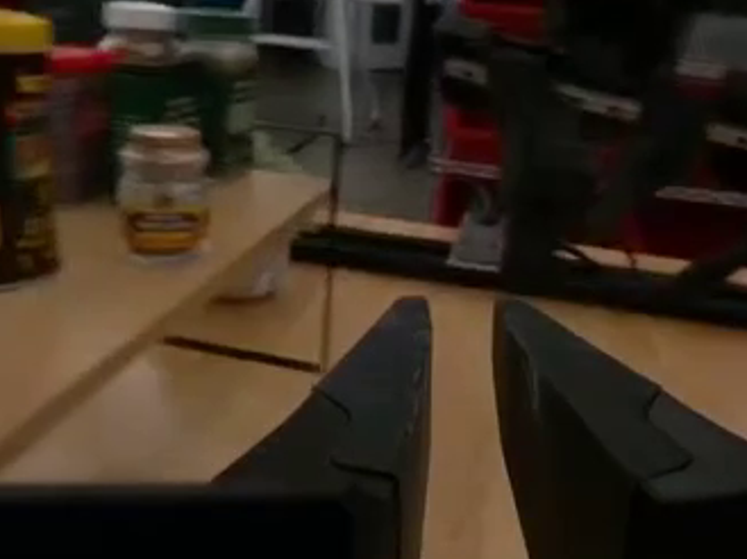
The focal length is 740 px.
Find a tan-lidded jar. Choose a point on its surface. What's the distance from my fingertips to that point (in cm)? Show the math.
Where the fingertips would meet: pixel (466, 335), depth ≈ 11.0 cm
Tan-lidded jar: pixel (162, 153), depth ≈ 32.4 cm
Ahead = object depth − fingertip depth = 32.4 − 11.0 = 21.4 cm
Right of the fingertips ≈ -11.4 cm
Down from the fingertips ≈ -4.3 cm
Distance = √(ahead² + right² + down²) = √(21.4² + (-11.4)² + (-4.3)²) = 24.6 cm
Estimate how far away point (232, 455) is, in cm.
44.3
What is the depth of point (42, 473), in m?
0.412
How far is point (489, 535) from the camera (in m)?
0.397
